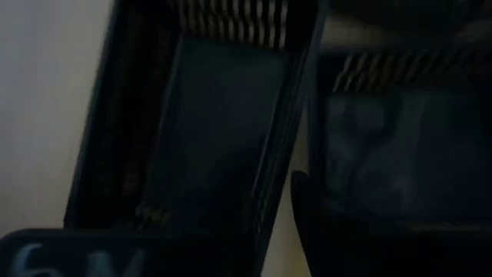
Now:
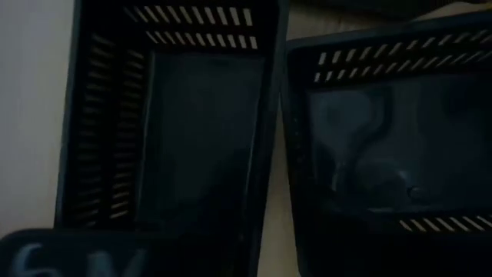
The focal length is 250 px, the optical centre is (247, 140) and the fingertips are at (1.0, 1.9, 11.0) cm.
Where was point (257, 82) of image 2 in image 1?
[279, 81]
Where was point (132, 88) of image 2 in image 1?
[158, 70]
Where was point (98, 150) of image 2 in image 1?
[118, 130]
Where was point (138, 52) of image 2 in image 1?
[169, 34]
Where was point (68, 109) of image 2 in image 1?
[96, 88]
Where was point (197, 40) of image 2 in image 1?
[227, 29]
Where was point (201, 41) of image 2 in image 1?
[231, 30]
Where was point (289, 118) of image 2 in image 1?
[313, 123]
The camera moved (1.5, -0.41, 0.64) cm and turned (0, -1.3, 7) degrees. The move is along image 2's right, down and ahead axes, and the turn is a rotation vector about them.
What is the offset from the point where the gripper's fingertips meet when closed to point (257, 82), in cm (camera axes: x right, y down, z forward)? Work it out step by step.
Same point in image 1: (279, 81)
Lens distortion: small
Corrected for the turn = (279, 81) rotated by (0, 1.3, -7) degrees = (277, 77)
Disparity in x = 277 - 257 = 20 px
Pixels from centre = 277 - 247 = 30 px
Depth = (focal length * move right - pixels from centre * move ahead) / disparity = (250 * 1.5 - 30 * 0.64) / 20 = (375 - 19.2) / 20 = 355.8 / 20 = 17.8 cm
Right of the camera = (x - centre x) * depth / focal length = (257 - 247) * 17.8 / 250 = 0.7 cm
Down from the camera = (y - centre y) * depth / focal length = (82 - 140) * 17.8 / 250 = -4.1 cm
Offset = (right, down, depth) - fingertips = (0.7, -4.1, 17.8) - (1.0, 1.9, 11.0) = (-0.3, -6.0, 6.8) cm
Would the fingertips close on that exact spot? no
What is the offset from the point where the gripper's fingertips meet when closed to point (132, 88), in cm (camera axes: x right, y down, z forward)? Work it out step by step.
Same point in image 1: (158, 70)
Lens distortion: small
Corrected for the turn = (158, 70) rotated by (0, 1.3, -7) degrees = (157, 82)
Disparity in x = 157 - 132 = 25 px
Pixels from centre = 157 - 247 = -90 px
Depth = (focal length * move right - pixels from centre * move ahead) / disparity = (250 * 1.5 - (-90) * 0.64) / 25 = (375 - (-57.6)) / 25 = 432.6 / 25 = 17.3 cm
Right of the camera = (x - centre x) * depth / focal length = (132 - 247) * 17.3 / 250 = -8.0 cm
Down from the camera = (y - centre y) * depth / focal length = (88 - 140) * 17.3 / 250 = -3.6 cm
Offset = (right, down, depth) - fingertips = (-8.0, -3.6, 17.3) - (1.0, 1.9, 11.0) = (-9.0, -5.5, 6.3) cm
Would the fingertips close on that exact spot? no
